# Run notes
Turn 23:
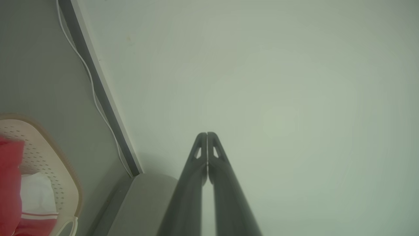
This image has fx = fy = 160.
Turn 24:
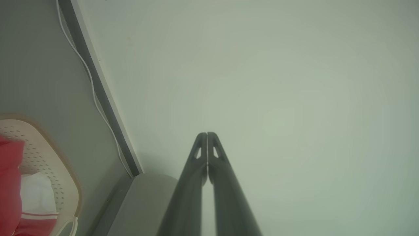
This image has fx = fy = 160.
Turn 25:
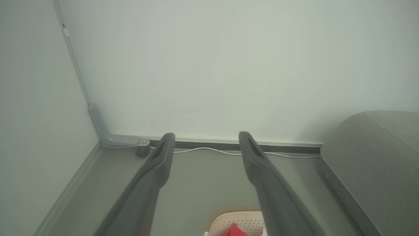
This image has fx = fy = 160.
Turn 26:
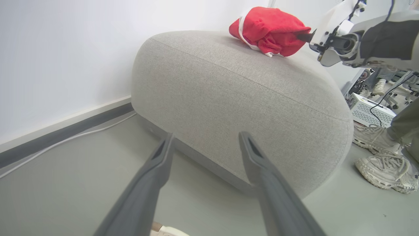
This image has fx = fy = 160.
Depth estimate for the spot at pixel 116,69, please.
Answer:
approximately 539 mm
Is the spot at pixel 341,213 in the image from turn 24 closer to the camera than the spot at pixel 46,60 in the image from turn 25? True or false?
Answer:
false
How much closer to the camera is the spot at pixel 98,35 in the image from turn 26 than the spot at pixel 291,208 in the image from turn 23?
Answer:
570 mm
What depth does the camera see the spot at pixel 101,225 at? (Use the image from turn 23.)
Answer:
approximately 590 mm
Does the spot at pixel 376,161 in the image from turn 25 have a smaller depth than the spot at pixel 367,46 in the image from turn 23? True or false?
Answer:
true
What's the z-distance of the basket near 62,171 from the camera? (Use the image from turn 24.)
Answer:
approximately 369 mm
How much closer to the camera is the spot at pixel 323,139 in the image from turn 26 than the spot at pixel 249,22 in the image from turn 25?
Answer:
214 mm
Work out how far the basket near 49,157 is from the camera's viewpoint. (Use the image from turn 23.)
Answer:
approximately 348 mm
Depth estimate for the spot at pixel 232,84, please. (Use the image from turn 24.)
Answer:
approximately 638 mm
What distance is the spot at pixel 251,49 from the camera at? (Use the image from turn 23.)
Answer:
approximately 570 mm
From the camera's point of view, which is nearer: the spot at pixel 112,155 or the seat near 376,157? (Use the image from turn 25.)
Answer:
the seat near 376,157
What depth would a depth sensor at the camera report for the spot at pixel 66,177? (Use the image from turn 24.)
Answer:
approximately 379 mm
